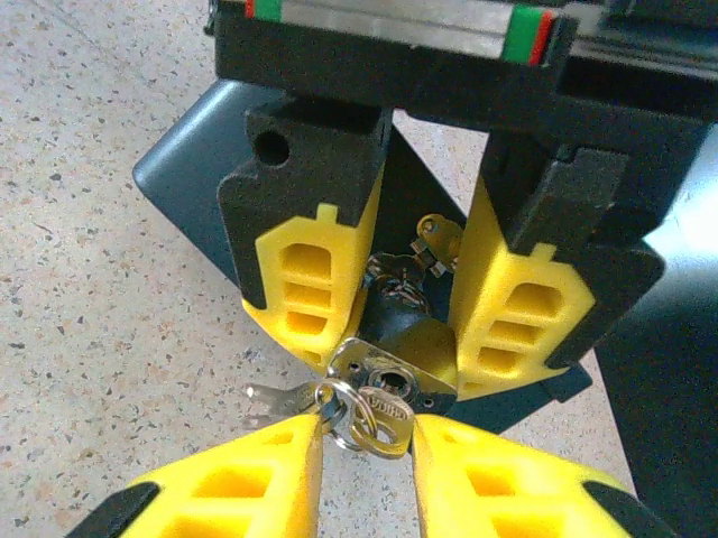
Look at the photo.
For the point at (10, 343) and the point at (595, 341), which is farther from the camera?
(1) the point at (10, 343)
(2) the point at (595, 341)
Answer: (1)
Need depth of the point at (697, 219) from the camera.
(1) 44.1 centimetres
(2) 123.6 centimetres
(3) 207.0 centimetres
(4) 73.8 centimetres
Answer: (1)
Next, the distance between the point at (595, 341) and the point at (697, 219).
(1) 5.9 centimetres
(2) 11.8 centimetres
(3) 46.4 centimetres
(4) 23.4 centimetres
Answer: (3)
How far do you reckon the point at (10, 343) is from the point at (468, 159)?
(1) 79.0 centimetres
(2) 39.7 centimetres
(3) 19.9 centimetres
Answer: (2)
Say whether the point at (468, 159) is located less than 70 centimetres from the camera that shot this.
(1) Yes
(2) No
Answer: (1)
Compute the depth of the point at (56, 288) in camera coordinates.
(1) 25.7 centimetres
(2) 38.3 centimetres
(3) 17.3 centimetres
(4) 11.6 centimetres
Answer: (3)
